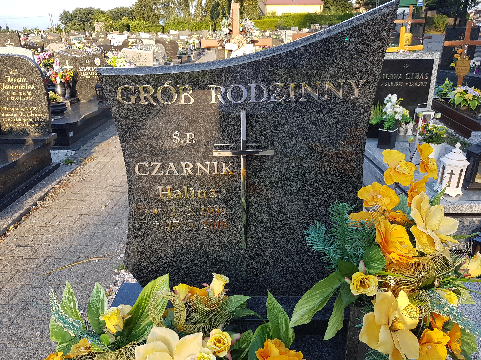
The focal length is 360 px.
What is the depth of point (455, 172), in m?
2.022
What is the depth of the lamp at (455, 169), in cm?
208.9
